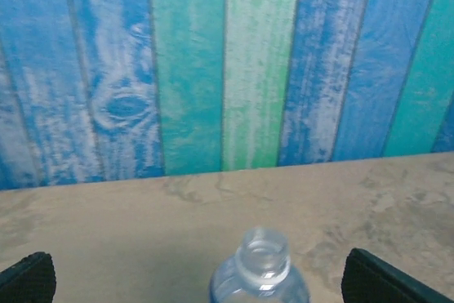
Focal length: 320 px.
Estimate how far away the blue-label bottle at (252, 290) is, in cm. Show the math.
True span ≈ 6.1 cm
Endpoints: (209, 290), (308, 290)
Span in the image = 308 - 209 = 99 px
Depth = focal length × true span / span in the image = 320 × 6.1 / 99 = 19.7 cm
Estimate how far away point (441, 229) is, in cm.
39.5
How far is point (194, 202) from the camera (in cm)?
44.4
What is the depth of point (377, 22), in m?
0.436
